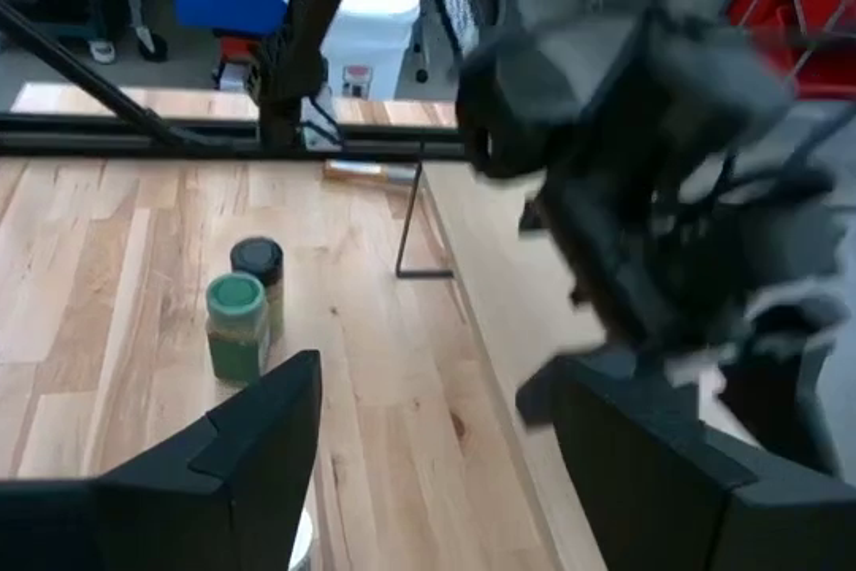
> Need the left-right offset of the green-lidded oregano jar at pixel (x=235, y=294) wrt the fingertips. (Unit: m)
0.133 to the left
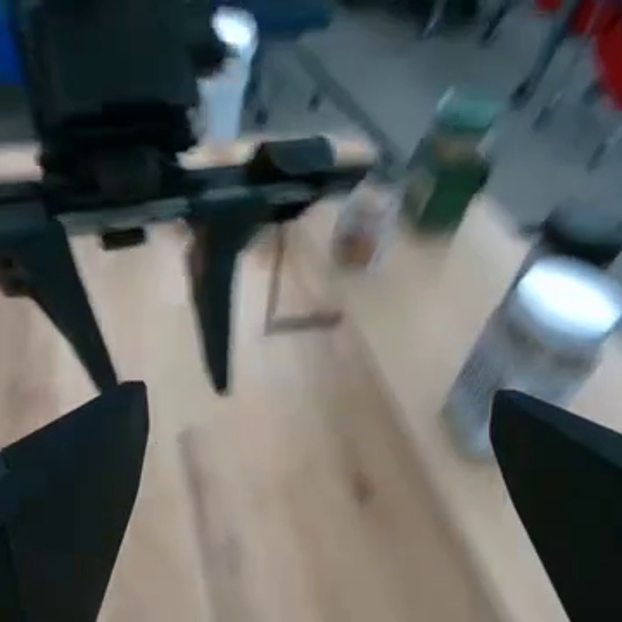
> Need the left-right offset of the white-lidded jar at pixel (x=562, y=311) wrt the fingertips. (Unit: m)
0.121 to the right
